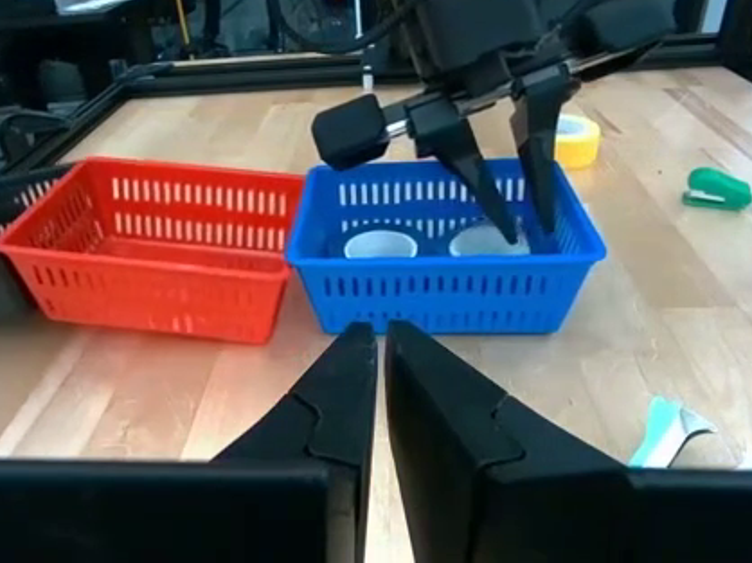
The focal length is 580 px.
### Say which of the blue basket at pixel x=490, y=294 and the yellow tape roll is closer to the gripper's fingertips.
the blue basket

### Under 200 millimetres from my fingertips to the red basket at pixel x=103, y=231? Write 1 for yes and 0 for no.
0

